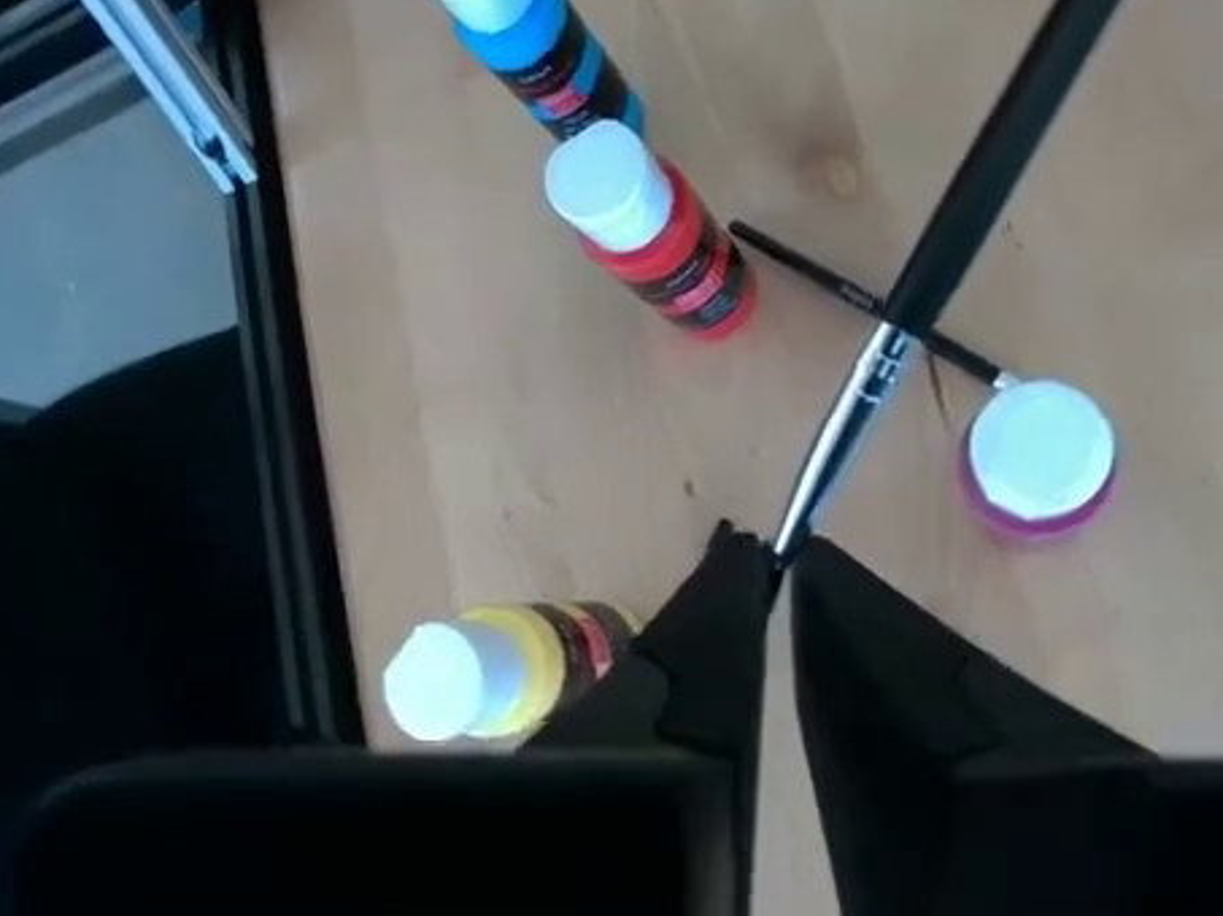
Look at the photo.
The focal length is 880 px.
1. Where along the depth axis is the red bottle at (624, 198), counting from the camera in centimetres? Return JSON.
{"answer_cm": 21.3}
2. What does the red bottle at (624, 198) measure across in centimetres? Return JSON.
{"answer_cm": 3.1}
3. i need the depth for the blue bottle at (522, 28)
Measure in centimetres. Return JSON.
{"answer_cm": 25.7}
